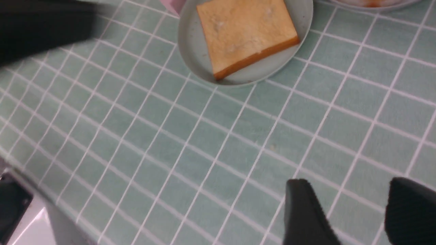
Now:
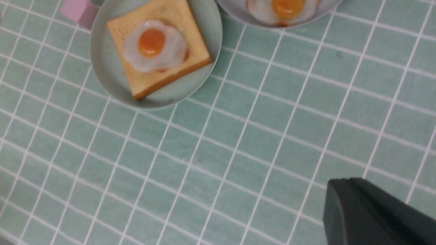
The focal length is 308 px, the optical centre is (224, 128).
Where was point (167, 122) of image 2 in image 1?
[242, 103]
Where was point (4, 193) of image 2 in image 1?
[72, 166]
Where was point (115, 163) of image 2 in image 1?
[185, 142]
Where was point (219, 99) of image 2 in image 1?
[301, 81]
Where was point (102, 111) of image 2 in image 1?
[178, 91]
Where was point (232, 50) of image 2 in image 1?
[320, 32]
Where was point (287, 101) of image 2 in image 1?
[379, 86]
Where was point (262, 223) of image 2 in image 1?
[342, 218]
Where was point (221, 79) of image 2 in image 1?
[305, 61]
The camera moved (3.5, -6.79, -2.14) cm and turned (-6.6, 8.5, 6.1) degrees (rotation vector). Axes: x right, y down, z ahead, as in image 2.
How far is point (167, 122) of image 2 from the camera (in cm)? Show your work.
Match in image 1: (242, 103)
Lens distortion: small
With the camera's turn undone = (242, 103) rotated by (6.6, -8.5, -6.1) degrees = (191, 67)
Shift in y = 67 - 122 = -55 px
Pixels from centre = 67 - 128 = -61 px
Depth = (focal length * move down - pixels from centre * move ahead) / shift = (308 * (-6.79) - (-61) * (-2.14)) / (-55) = (-2091.32 - 130.54) / (-55) = -2221.86 / (-55) = 40.4 cm
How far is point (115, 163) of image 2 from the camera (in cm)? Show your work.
Match in image 1: (185, 142)
Lens distortion: small
With the camera's turn undone = (185, 142) rotated by (6.6, -8.5, -6.1) degrees = (137, 113)
Shift in y = 113 - 163 = -50 px
Pixels from centre = 113 - 128 = -15 px
Depth = (focal length * move down - pixels from centre * move ahead) / shift = (308 * (-6.79) - (-15) * (-2.14)) / (-50) = (-2091.32 - 32.1) / (-50) = -2123.42 / (-50) = 42.5 cm
